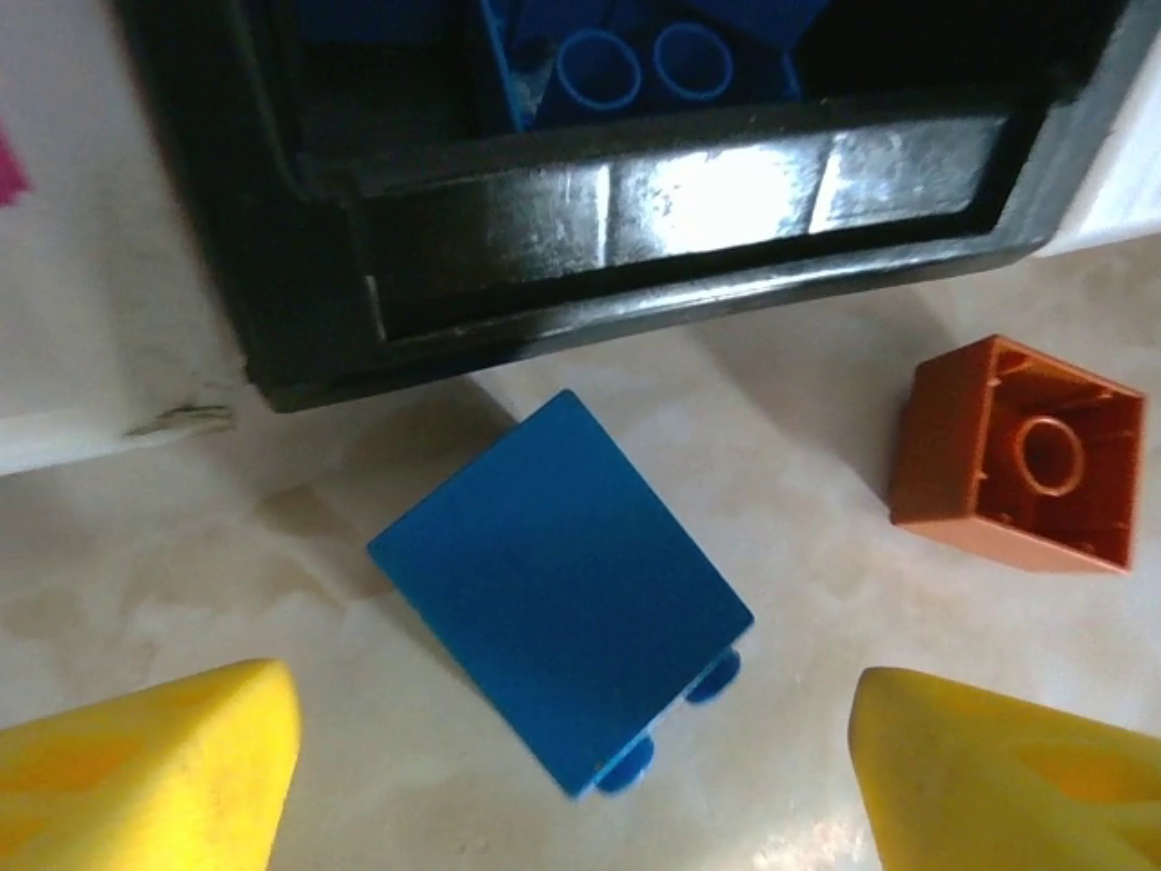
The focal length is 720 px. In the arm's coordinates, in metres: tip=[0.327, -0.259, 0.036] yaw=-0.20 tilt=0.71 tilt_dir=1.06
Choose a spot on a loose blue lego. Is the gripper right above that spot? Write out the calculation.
Loose blue lego: at (561, 588)
Going straight down, the gripper lands at: (574, 701)
Gap right in the image ≈ -0.004 m
Gap up in the image ≈ 0.015 m
Image right, in the arm's axes = (cos(yaw), sin(yaw)) = (cos(-0.20), sin(-0.20)) = (0.980, -0.199)
Image up, in the arm's axes = (-sin(yaw), cos(yaw)) = (0.199, 0.980)
Move = gap right × image right + gap up × image up = -0.004 × (0.980, -0.199) + 0.015 × (0.199, 0.980) = (-0.001, 0.015) m
New position = tip + move = (0.327, -0.259) + (-0.001, 0.015) = (0.326, -0.244) m
Length of the move = √((-0.001)² + 0.015²) = 0.015 m
Lined up (within 0.02 m)? 0.015 < 0.02, so yes
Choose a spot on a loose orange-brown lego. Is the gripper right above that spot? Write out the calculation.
Loose orange-brown lego: at (1018, 456)
Going straight down, the gripper lands at: (574, 701)
Gap right in the image ≈ 0.073 m
Gap up in the image ≈ 0.036 m
Image right, in the arm's axes = (cos(yaw), sin(yaw)) = (cos(-0.20), sin(-0.20)) = (0.980, -0.199)
Image up, in the arm's axes = (-sin(yaw), cos(yaw)) = (0.199, 0.980)
Move = gap right × image right + gap up × image up = 0.073 × (0.980, -0.199) + 0.036 × (0.199, 0.980) = (0.079, 0.021) m
New position = tip + move = (0.327, -0.259) + (0.079, 0.021) = (0.406, -0.238) m
Length of the move = √(0.079² + 0.021²) = 0.082 m
Lined up (within 0.02 m)? 0.082 ≥ 0.02, so no
